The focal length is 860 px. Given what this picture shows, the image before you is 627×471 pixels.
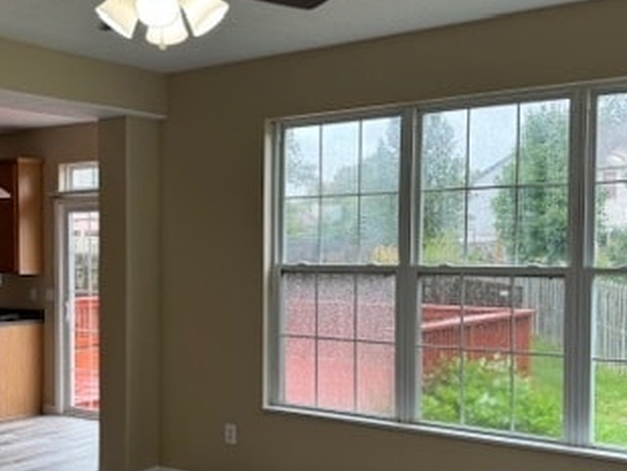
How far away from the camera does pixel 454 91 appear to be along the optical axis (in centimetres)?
449

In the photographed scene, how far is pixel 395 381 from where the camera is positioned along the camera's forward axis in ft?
15.4

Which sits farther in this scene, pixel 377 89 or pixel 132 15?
pixel 377 89

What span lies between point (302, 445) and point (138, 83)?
2.37 meters

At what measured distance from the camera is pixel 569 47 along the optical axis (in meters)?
4.20

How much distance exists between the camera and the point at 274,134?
5.10m

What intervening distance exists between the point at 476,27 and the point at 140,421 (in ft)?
9.81

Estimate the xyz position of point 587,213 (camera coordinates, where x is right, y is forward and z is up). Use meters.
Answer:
(1.24, 4.20, 0.10)

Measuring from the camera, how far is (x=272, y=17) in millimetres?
4139

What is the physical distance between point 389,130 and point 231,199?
1031mm

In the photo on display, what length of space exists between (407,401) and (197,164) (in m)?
1.91

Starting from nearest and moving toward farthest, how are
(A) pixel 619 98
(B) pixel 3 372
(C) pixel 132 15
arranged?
(C) pixel 132 15 < (A) pixel 619 98 < (B) pixel 3 372

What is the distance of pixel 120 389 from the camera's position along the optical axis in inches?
206

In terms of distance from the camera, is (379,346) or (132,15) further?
(379,346)

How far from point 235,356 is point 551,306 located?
6.03 feet

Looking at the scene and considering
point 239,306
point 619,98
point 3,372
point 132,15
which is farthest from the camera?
point 3,372

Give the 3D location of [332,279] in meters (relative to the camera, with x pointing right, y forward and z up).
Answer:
(0.10, 4.92, -0.25)

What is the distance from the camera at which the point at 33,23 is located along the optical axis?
4.11 m

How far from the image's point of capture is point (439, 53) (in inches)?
178

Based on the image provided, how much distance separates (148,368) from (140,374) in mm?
78

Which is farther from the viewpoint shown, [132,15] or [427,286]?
[427,286]

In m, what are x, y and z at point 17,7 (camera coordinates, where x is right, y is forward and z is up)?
(-1.34, 3.82, 1.04)

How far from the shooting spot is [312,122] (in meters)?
5.01
